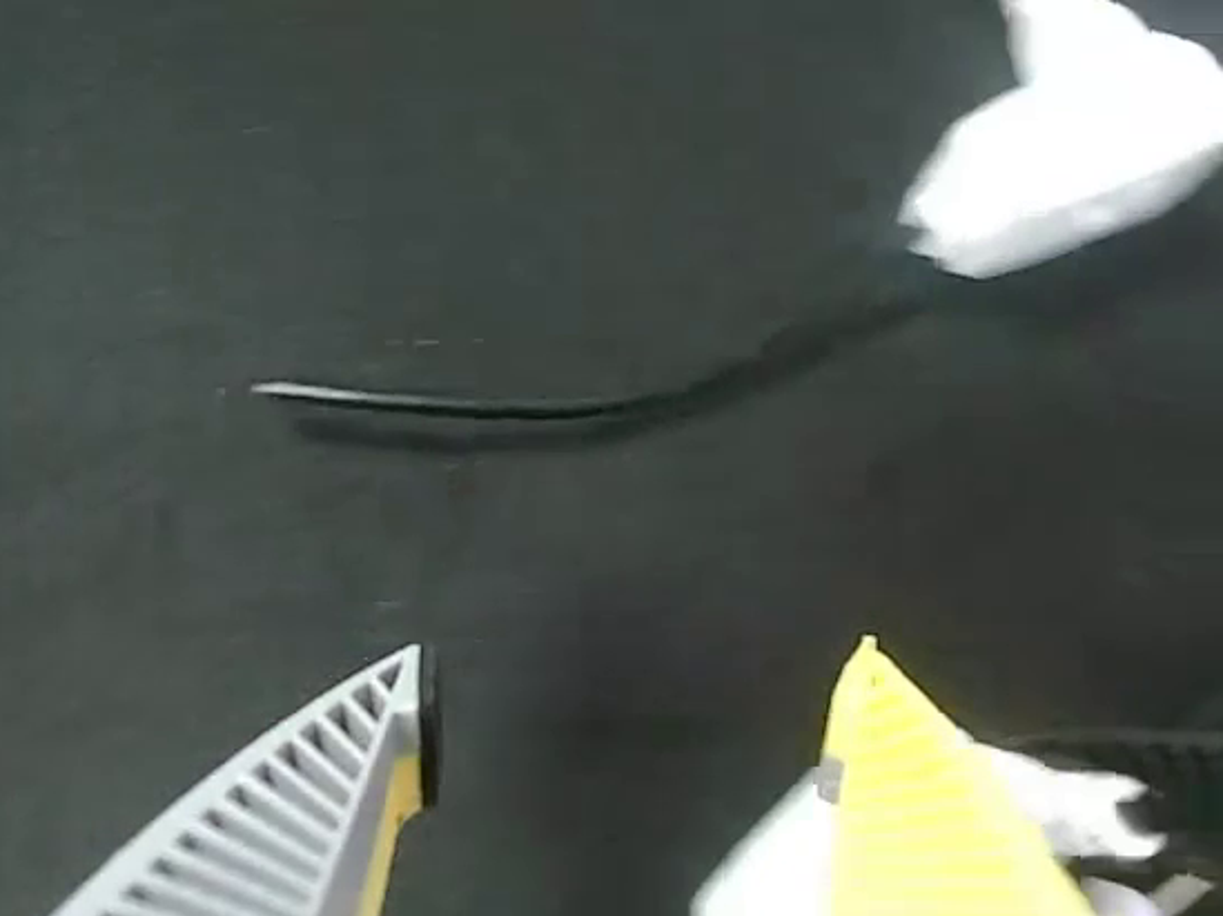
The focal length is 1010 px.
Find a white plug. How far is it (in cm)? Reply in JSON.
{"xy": [1106, 134], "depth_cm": 18.6}
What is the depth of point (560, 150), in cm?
21.2
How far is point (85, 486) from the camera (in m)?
0.190
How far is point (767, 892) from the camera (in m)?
0.155
